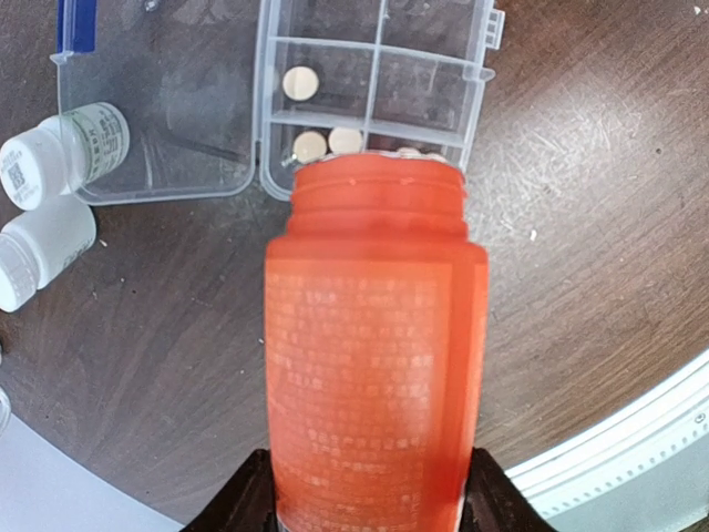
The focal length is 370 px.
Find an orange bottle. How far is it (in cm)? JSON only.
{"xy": [373, 343], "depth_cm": 6.4}
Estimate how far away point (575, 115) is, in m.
0.110
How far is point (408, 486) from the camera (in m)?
0.065
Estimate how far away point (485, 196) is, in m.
0.131
